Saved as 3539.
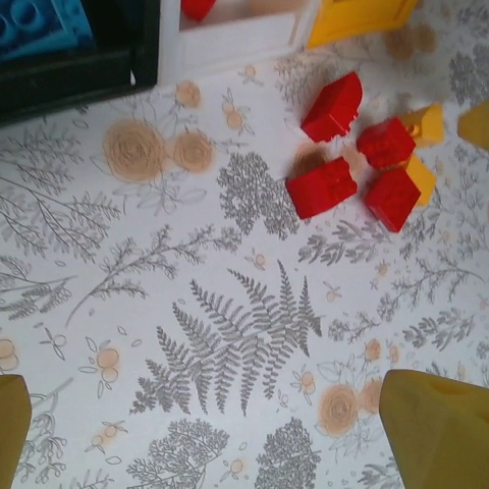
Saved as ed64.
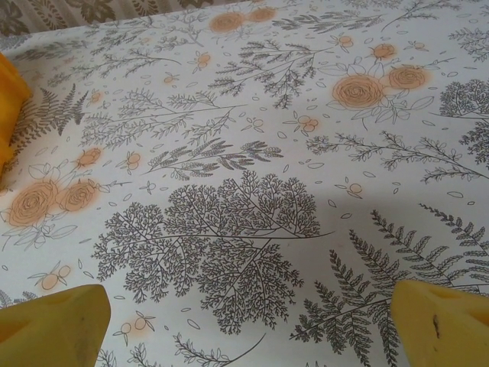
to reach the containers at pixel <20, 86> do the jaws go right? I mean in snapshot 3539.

No.

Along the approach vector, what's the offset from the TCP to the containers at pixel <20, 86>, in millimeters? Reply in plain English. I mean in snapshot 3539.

132 mm forward.

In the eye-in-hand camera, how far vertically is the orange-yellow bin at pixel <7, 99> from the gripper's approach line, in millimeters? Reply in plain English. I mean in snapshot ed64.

Move 23 mm up.

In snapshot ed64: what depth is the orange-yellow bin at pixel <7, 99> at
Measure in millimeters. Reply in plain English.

Maybe 292 mm.

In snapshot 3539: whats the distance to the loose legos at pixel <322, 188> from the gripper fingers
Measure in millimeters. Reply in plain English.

The fingertips are 233 mm from the loose legos at pixel <322, 188>.

